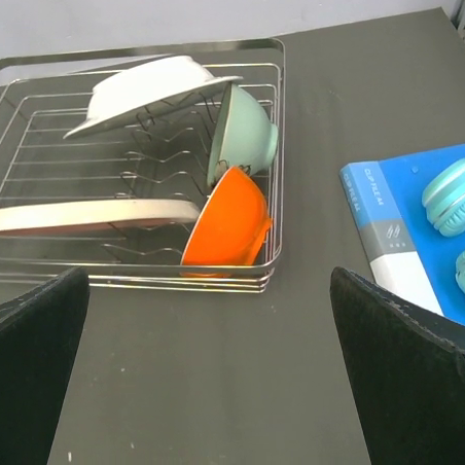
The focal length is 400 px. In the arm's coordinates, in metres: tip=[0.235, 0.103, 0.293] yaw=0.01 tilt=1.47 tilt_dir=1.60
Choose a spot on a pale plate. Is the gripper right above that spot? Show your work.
Pale plate: at (82, 218)
Where the gripper would land: (262, 408)
Offset right in the picture ≈ -0.113 m
Offset up in the picture ≈ 0.103 m
Picture right, in the arm's axes = (cos(yaw), sin(yaw)) = (cos(0.01), sin(0.01)) = (1.000, 0.010)
Picture up, in the arm's axes = (-sin(yaw), cos(yaw)) = (-0.010, 1.000)
Move = offset right × picture right + offset up × picture up = -0.113 × (1.000, 0.010) + 0.103 × (-0.010, 1.000) = (-0.114, 0.102) m
New position = tip + move = (0.235, 0.103) + (-0.114, 0.102) = (0.121, 0.205) m
Distance to move = √((-0.114)² + 0.102²) = 0.153 m
Lined up (within 0.02 m)? 0.153 ≥ 0.02, so no
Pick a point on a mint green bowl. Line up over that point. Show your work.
Mint green bowl: at (245, 140)
Where the gripper would land: (262, 408)
Offset right in the picture ≈ 0.006 m (measured parallel to the ground, though from here the point appears left of the landing spot)
Offset up in the picture ≈ 0.229 m
Picture right, in the arm's axes = (cos(yaw), sin(yaw)) = (cos(0.01), sin(0.01)) = (1.000, 0.010)
Picture up, in the arm's axes = (-sin(yaw), cos(yaw)) = (-0.010, 1.000)
Move = offset right × picture right + offset up × picture up = 0.006 × (1.000, 0.010) + 0.229 × (-0.010, 1.000) = (0.004, 0.229) m
New position = tip + move = (0.235, 0.103) + (0.004, 0.229) = (0.239, 0.332) m
Distance to move = √(0.004² + 0.229²) = 0.229 m
Lined up to begin with (within 0.02 m)? 0.229 ≥ 0.02, so no
